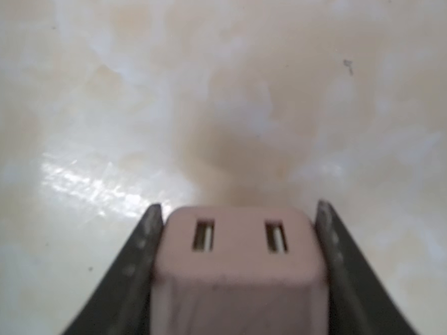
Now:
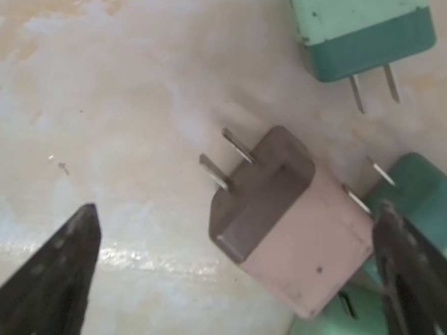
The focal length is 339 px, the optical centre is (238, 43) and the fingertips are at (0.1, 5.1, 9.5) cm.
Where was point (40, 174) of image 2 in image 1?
[317, 67]
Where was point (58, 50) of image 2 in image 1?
out of view
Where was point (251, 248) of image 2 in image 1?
out of view
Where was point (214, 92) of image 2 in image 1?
out of view
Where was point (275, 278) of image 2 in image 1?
out of view
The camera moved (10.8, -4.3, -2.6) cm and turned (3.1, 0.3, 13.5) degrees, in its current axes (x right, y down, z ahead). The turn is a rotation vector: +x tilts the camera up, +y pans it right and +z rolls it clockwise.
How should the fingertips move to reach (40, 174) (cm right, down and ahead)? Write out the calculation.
Match in image 1: (317, 67)
Lens distortion: small
Corrected for the turn = (317, 67) rotated by (-3.1, -0.3, -13.5) degrees = (321, 66)
Parallax in x = 321 - 40 = 281 px
Pixels from centre = 321 - 238 = 83 px
Depth = (focal length × move right - pixels from centre × move ahead) / parallax = (339 × 10.8 - 83 × (-2.6)) / 281 = (3661.2 - (-215.8)) / 281 = 3877 / 281 = 13.8 cm
Right of the camera ≈ -8.1 cm
Down from the camera ≈ 5.0 cm
Offset = (right, down, depth) - fingertips = (-8.1, 5.0, 13.8) - (0.1, 5.1, 9.5) = (-8.2, -0.1, 4.3) cm
Would closing now pinch that exact spot? no
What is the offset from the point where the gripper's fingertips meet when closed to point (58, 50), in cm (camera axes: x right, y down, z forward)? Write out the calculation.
Match in image 1: out of view, so can't triangulate
Depth ≈ 13.5 cm
Right of the camera = (x - centre x) × depth / focal length = (58 - 238) × 13.5 / 339 = -7.2 cm
Down from the camera = (y - centre y) × depth / focal length = (50 - 43) × 13.5 / 339 = 0.3 cm
Offset = (right, down, depth) - fingertips = (-7.2, 0.3, 13.5) - (0.1, 5.1, 9.5) = (-7.3, -4.8, 4.0) cm
Would closing now pinch that exact spot? no
